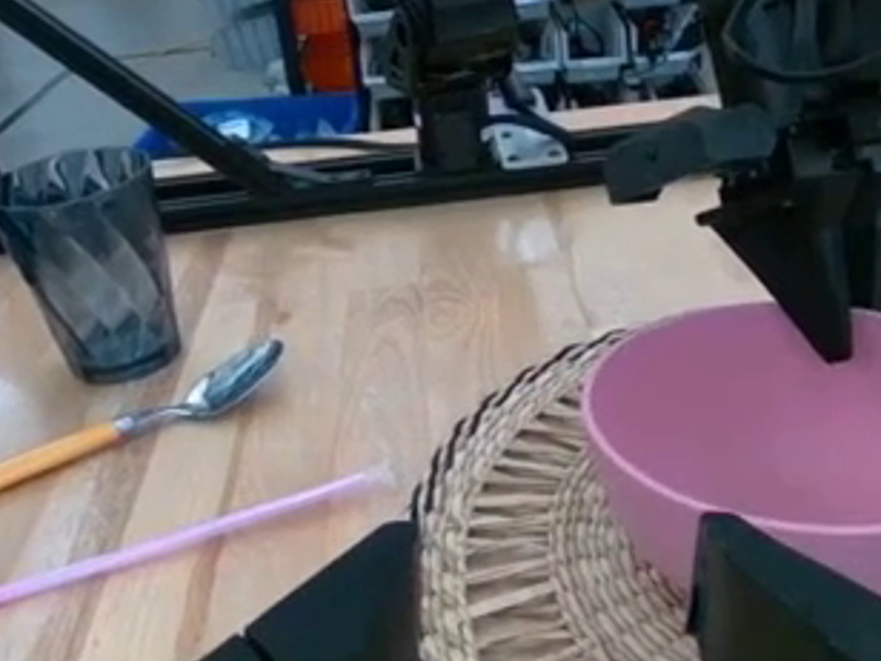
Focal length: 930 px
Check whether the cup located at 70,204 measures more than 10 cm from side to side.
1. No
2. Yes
1
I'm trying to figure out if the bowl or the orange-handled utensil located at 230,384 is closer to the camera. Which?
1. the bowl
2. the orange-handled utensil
1
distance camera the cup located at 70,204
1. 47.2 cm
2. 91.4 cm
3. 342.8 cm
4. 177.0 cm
1
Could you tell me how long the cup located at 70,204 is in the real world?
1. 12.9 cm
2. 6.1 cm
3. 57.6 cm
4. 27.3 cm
1
